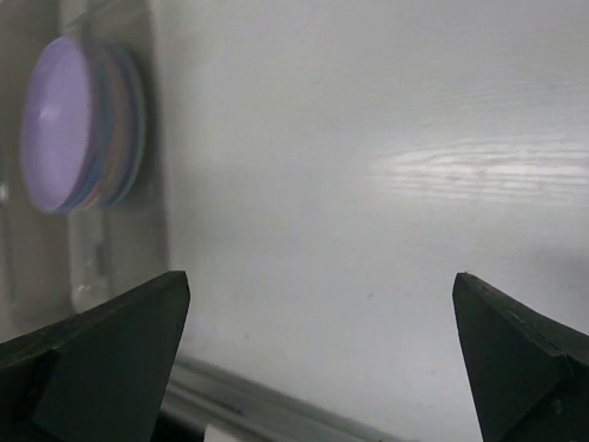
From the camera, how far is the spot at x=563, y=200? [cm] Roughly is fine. Roughly 26 centimetres.
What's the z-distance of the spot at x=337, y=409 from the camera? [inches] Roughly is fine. Roughly 15 inches.
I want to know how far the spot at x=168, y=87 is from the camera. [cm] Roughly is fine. Roughly 53 centimetres.
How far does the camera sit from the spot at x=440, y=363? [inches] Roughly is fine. Roughly 13 inches.
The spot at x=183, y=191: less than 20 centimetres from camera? No.
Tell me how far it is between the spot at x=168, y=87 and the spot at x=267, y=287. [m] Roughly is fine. Roughly 0.26 metres.
